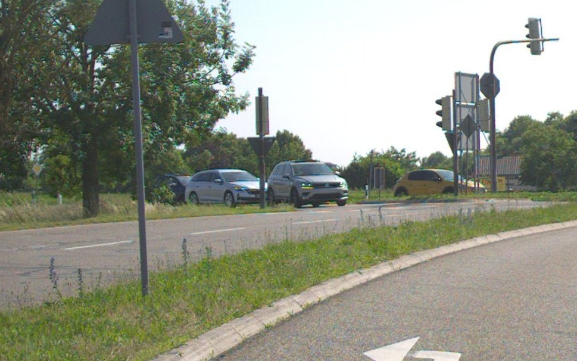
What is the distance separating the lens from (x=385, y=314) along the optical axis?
17.9 meters

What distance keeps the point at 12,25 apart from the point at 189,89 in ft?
23.4

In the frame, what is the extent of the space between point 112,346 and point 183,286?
530cm

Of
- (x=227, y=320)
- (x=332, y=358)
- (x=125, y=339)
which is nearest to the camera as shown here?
(x=125, y=339)

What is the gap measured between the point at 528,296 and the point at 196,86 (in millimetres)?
27860

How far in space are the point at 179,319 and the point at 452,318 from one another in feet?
9.75

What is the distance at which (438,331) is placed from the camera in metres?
16.3

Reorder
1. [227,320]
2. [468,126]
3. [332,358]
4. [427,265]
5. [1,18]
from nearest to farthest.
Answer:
[332,358]
[227,320]
[427,265]
[1,18]
[468,126]

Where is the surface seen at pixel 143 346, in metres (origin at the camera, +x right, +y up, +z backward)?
(-0.96, -1.09, -13.52)

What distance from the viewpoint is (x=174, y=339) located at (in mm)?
14136

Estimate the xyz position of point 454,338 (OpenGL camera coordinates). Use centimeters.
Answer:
(127, -120, -1560)

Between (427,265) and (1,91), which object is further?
(1,91)

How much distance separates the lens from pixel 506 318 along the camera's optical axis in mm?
17436

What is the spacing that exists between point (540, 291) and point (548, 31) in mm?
54757

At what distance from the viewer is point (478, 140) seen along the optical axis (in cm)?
6900

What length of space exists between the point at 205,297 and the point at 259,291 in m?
0.63

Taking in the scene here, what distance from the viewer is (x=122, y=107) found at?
4718cm

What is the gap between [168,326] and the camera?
49.5 feet

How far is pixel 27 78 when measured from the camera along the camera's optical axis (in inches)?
1649

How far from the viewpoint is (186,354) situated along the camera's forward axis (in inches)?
531

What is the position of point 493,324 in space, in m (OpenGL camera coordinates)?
(1.69, -1.18, -16.81)

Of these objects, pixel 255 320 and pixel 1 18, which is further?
pixel 1 18
